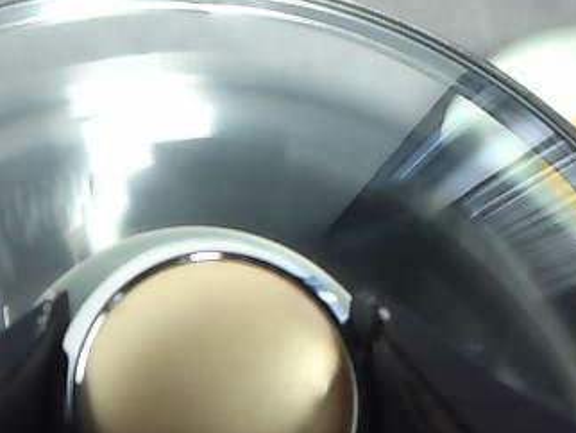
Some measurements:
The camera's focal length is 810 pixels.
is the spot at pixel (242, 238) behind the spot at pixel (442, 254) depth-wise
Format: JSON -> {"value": false}
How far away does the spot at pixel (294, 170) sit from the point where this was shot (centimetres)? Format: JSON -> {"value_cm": 19.3}
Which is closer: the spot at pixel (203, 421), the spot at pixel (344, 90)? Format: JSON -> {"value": "spot at pixel (203, 421)"}
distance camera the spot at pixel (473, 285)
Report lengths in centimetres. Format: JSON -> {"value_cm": 19.1}
